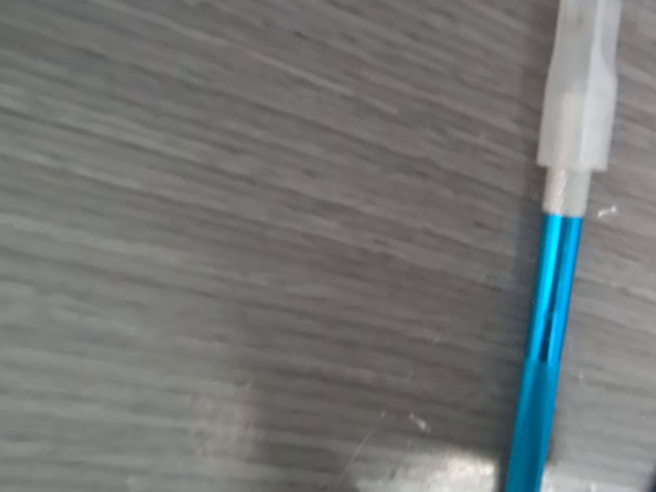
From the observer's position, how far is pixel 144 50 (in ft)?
0.272

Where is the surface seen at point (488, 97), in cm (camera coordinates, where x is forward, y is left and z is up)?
(7.9, -2.9, 2.5)

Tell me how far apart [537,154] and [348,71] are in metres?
0.036

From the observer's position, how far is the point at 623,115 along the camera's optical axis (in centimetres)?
7.7

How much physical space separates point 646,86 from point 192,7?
7.9 centimetres

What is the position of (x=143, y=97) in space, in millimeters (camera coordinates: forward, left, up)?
(84, 26, 21)

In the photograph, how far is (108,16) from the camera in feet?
0.271

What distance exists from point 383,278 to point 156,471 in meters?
0.055

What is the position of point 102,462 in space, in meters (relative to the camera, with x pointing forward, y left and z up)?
(0.097, 0.039, -0.038)

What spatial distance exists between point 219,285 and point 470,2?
63mm

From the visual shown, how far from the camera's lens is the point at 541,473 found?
0.087 meters

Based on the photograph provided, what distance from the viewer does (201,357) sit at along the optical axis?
92 millimetres

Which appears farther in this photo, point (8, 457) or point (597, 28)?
point (8, 457)

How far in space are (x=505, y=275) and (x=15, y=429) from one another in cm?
9.1

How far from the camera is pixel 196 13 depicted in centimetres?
8.1

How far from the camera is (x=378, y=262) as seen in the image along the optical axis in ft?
0.282

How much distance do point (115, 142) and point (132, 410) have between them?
44 millimetres

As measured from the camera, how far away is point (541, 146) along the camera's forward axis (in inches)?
3.09

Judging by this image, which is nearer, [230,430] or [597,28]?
[597,28]

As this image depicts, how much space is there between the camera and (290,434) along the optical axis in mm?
94
